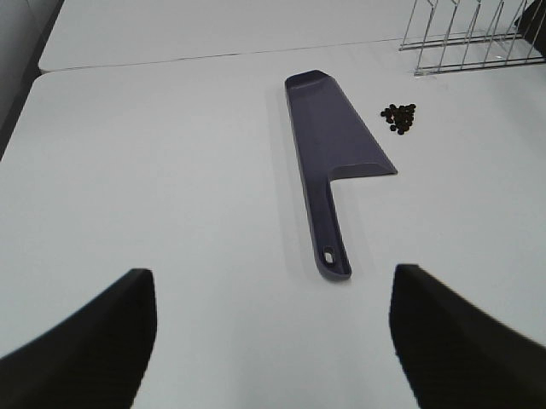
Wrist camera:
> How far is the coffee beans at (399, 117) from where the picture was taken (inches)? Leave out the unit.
22.3
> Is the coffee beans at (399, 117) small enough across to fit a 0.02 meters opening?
No.
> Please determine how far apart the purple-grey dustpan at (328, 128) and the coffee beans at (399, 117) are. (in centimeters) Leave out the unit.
9.9
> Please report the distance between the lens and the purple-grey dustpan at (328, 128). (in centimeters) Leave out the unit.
55.1
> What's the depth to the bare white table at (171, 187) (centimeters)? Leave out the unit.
49.1
